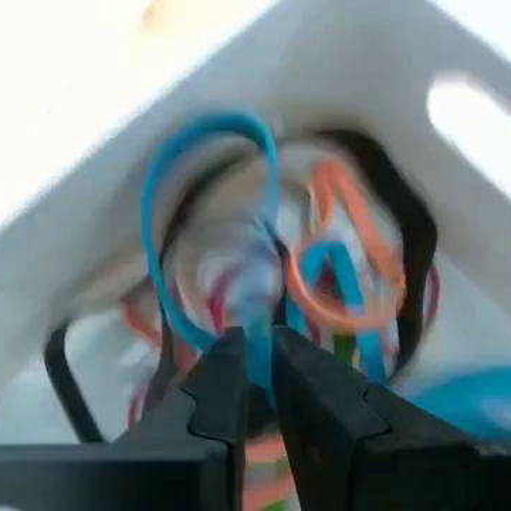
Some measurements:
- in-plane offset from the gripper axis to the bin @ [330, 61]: Right by 2.4 cm; up by 6.4 cm.
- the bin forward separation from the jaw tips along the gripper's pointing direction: 4.8 cm.
